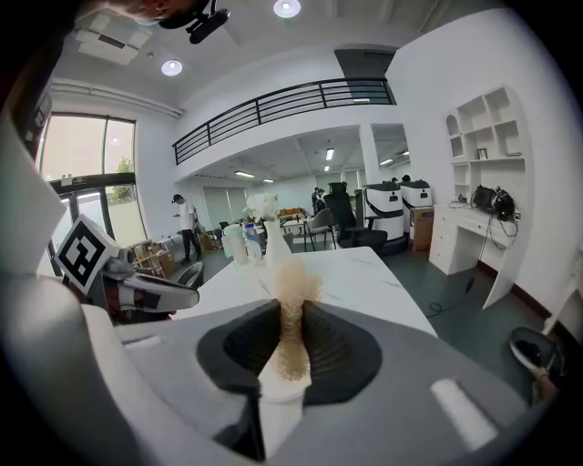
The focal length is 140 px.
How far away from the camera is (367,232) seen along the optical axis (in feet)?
5.04

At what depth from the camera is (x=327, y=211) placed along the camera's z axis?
6.854 feet

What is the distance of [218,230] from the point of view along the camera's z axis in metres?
4.52

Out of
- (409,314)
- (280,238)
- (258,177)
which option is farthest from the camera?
(258,177)

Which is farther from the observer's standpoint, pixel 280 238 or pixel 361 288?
pixel 280 238

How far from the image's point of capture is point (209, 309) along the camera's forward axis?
34.5 cm

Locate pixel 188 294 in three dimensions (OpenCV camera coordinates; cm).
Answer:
(-14.0, 8.3, 14.7)

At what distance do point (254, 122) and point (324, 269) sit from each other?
371.1cm

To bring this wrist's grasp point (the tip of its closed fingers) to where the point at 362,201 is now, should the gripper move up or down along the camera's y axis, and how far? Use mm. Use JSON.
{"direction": "up", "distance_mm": 543}

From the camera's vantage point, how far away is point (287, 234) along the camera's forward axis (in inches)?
37.33

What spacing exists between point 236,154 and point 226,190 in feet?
10.23

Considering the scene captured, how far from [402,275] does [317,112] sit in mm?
3273

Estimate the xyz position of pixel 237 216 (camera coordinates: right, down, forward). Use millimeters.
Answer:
(-2583, -731, 6060)

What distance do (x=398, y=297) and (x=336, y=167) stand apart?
19.560 ft

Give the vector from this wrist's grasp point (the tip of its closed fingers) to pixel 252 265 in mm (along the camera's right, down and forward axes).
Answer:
(-176, 98, 491)

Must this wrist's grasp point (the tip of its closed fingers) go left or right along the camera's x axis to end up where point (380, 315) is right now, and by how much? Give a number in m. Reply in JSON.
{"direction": "right", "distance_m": 0.200}

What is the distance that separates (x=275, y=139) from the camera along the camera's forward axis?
261.5cm

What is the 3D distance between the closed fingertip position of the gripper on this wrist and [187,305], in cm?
14.7

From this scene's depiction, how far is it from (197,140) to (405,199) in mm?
5147

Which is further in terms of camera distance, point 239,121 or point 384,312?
point 239,121

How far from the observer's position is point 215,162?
3014mm

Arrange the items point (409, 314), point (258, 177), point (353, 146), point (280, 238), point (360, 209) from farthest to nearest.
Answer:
point (258, 177) → point (353, 146) → point (360, 209) → point (280, 238) → point (409, 314)

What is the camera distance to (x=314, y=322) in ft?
0.26

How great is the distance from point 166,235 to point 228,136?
3099 millimetres

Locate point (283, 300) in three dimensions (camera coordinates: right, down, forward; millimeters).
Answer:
(-7, 51, 96)

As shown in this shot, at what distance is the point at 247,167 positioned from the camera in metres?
4.56

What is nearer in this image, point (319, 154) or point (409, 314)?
point (409, 314)
